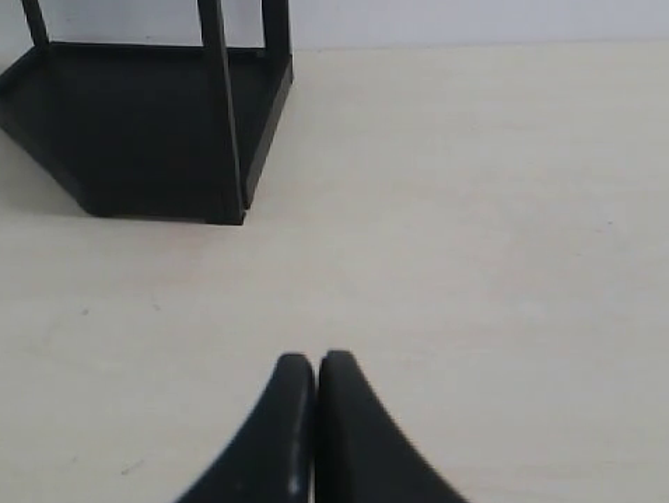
Let me know the depth of pixel (525, 286). (Unit: mm) A rough figure will do. Return JSON. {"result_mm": 393}
Pixel (361, 489) from pixel (130, 334), distance? (Unit: mm) A rough figure will do. Return JSON. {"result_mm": 315}
Estimate depth: pixel (515, 212). (Unit: mm) A rough figure will do. Return JSON. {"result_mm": 449}
which is nearer, pixel (361, 489) or pixel (86, 266)
Return JSON. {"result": "pixel (361, 489)"}
Measure pixel (525, 286) to pixel (86, 266), straight line. (Unit: mm) A rough figure will do. Return JSON. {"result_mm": 259}
